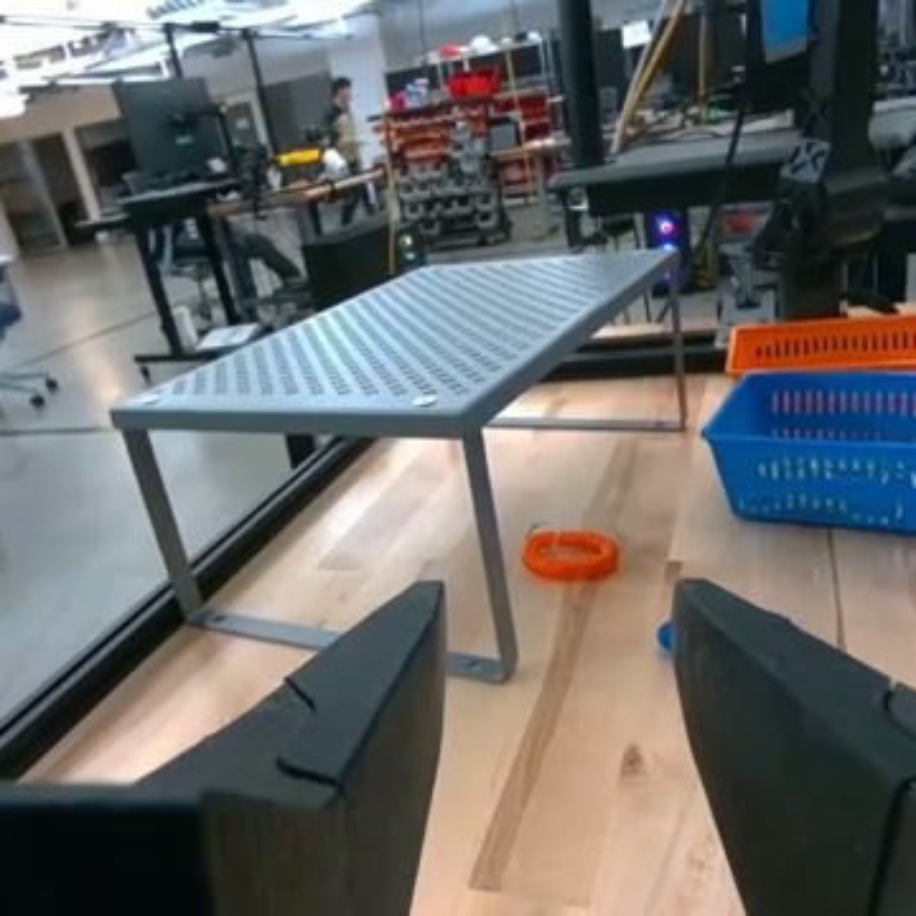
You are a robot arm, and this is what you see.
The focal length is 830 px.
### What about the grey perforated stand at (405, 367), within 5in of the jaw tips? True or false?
false

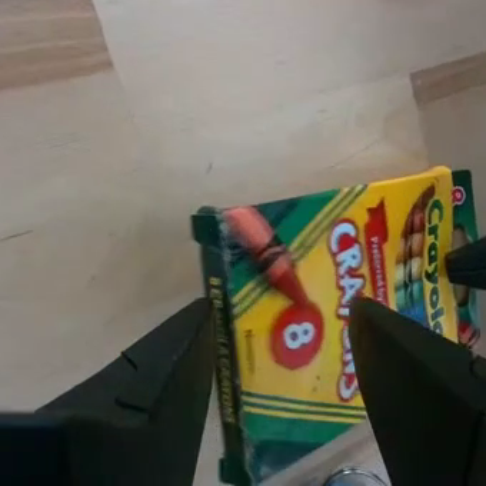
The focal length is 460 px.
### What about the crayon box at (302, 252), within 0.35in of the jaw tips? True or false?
false

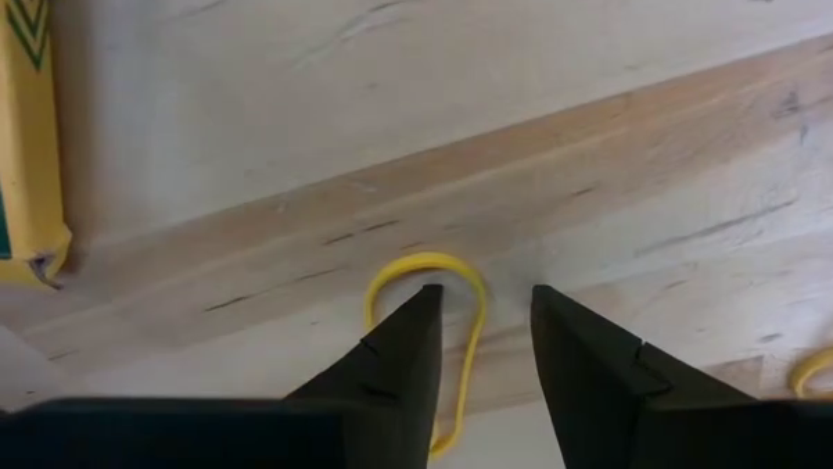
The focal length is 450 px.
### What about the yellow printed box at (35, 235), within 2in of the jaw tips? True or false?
false

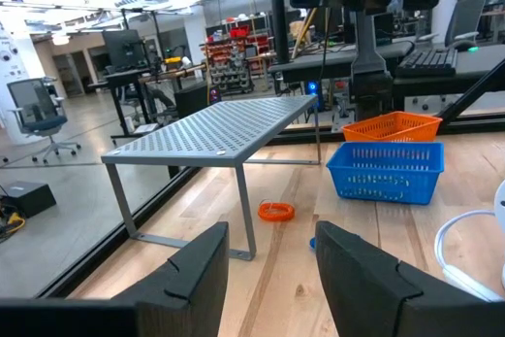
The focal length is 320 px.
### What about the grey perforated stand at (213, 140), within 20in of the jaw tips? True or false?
true

